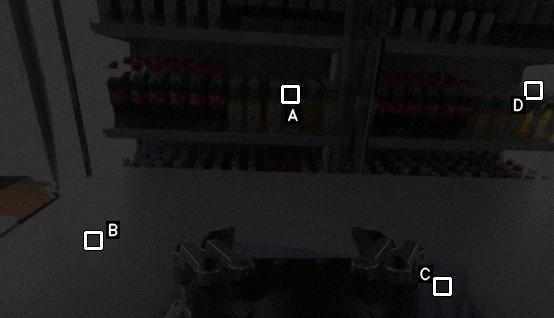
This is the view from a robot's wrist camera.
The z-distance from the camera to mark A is 107.5 cm.
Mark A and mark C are 87.0 cm apart.
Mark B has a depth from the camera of 34.8 cm.
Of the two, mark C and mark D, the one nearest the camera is mark C.
